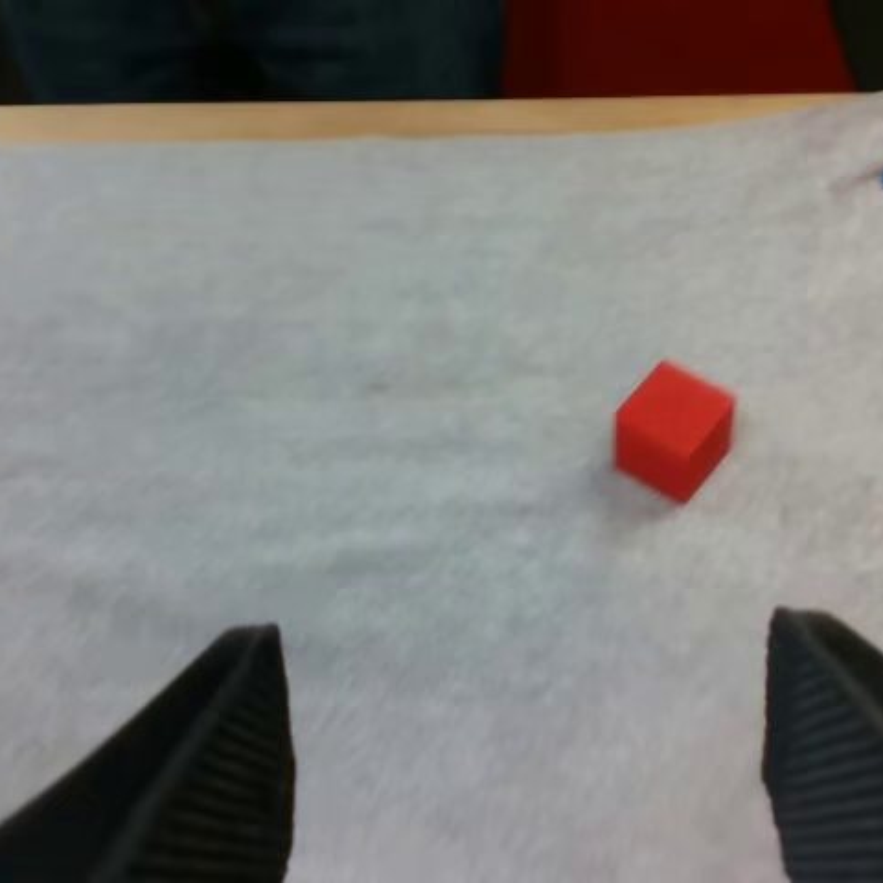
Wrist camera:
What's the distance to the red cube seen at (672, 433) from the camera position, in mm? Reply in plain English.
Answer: The depth of the red cube seen at (672, 433) is 488 mm.
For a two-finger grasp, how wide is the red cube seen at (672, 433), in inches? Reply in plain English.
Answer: Side to side, the width of the red cube seen at (672, 433) is about 2.1 in.
